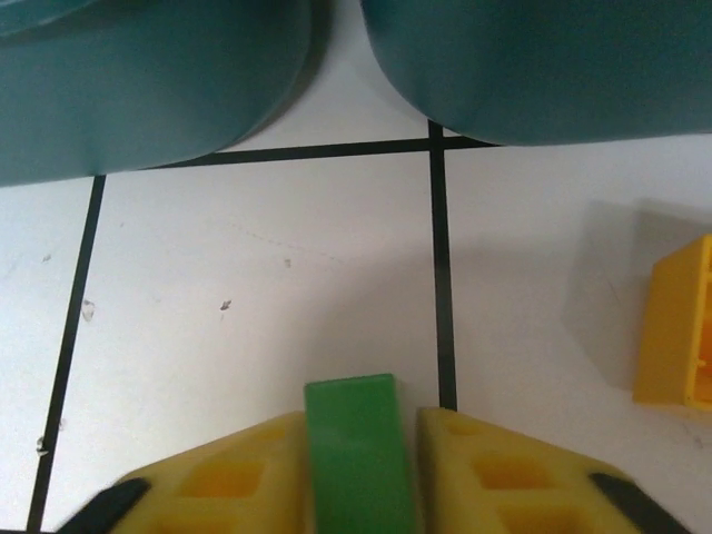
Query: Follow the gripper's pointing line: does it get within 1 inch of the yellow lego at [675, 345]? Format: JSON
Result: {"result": false}
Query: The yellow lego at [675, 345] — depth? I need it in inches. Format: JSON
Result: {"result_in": 3.3}
